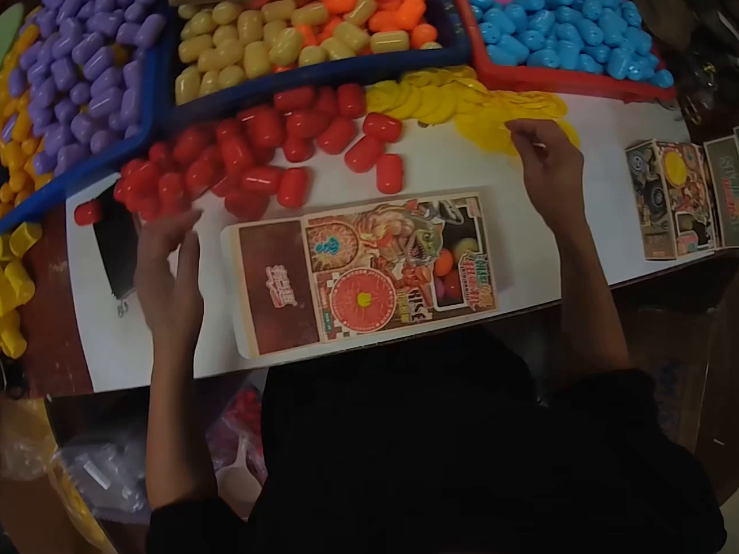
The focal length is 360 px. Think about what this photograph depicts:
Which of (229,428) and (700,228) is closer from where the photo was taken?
(700,228)

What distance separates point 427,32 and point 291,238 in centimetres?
30.8

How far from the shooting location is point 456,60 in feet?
1.184

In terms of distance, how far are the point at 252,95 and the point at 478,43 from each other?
0.268 m

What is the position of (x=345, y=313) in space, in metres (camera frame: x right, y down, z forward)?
(-0.023, 0.035, 0.341)

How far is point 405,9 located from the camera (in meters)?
0.356

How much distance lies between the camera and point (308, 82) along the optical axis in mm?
356

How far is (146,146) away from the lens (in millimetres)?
339

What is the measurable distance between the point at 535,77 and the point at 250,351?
456 millimetres

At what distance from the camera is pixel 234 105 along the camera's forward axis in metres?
0.351

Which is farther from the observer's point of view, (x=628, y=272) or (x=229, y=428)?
(x=229, y=428)

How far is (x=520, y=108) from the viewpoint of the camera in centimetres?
39.9

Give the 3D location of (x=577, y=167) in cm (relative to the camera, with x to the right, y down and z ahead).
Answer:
(19.9, -11.0, 29.1)

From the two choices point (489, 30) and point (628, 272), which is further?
point (628, 272)

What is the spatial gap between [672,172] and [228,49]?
0.597 metres

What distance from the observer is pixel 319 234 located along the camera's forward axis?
1.114 feet

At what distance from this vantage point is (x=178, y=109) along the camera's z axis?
33.7 cm

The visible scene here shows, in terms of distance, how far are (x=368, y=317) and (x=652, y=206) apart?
440 mm

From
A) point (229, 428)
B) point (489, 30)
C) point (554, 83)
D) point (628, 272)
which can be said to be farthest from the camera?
point (229, 428)

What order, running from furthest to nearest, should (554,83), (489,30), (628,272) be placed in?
1. (628,272)
2. (554,83)
3. (489,30)

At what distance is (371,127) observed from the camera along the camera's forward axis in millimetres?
389

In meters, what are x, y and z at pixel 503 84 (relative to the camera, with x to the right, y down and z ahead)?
(0.163, -0.247, 0.380)

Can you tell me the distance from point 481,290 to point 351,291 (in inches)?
5.11
